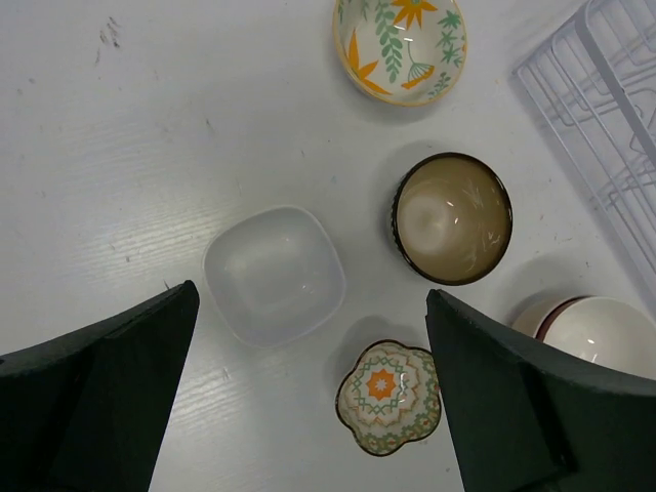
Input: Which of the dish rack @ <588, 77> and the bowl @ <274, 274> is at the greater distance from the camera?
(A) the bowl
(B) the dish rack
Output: (B) the dish rack
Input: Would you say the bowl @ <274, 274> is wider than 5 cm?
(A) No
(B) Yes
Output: (B) Yes
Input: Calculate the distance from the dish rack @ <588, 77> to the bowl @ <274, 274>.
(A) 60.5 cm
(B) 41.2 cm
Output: (B) 41.2 cm
